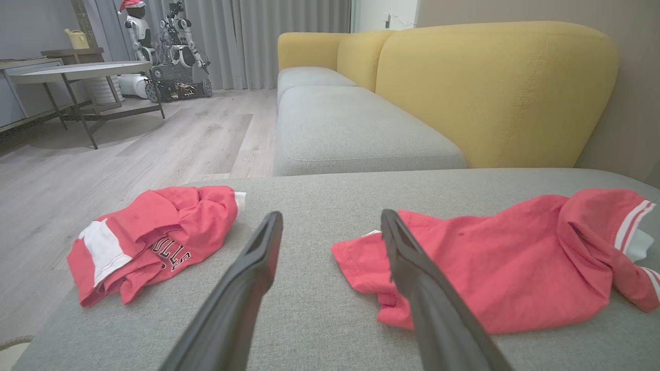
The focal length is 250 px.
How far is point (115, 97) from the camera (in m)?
2.513
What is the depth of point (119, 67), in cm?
152.4
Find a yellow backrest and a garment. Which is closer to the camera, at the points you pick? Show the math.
Yellow backrest: pixel (505, 84), depth ≈ 64.7 cm
Garment: pixel (154, 237), depth ≈ 29.0 cm
Comparison: 29.0 < 64.7
Closer: garment
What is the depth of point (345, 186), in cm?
46.2
